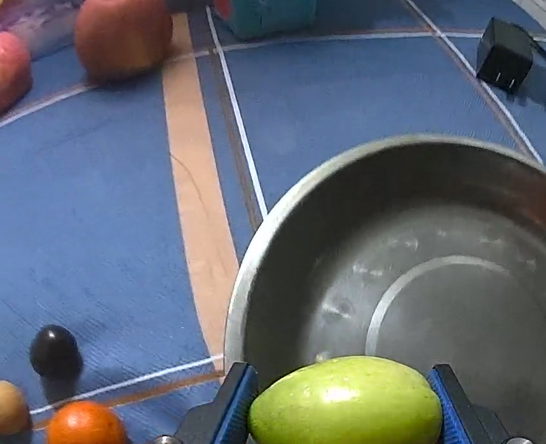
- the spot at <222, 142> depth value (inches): 9
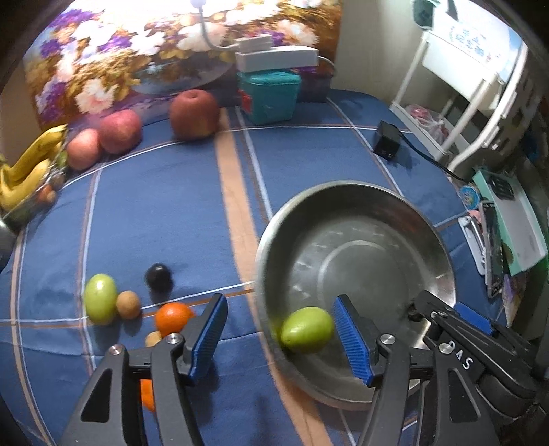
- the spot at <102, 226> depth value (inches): 8
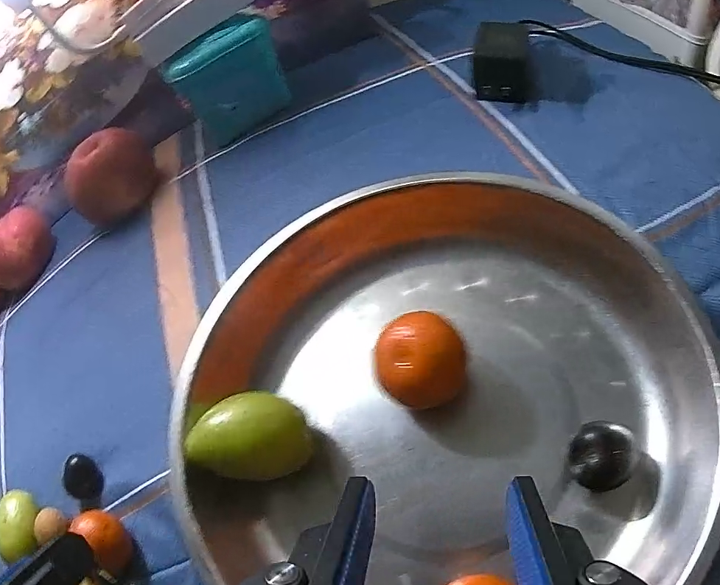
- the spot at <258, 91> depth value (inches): 13
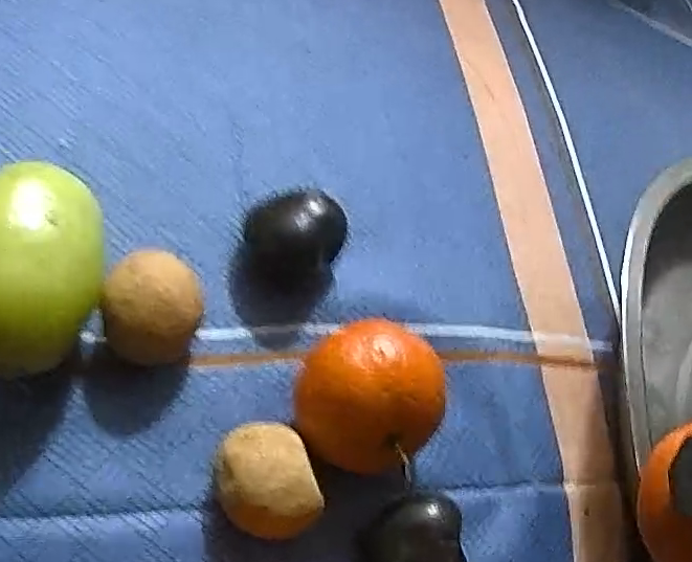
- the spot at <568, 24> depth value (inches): 12
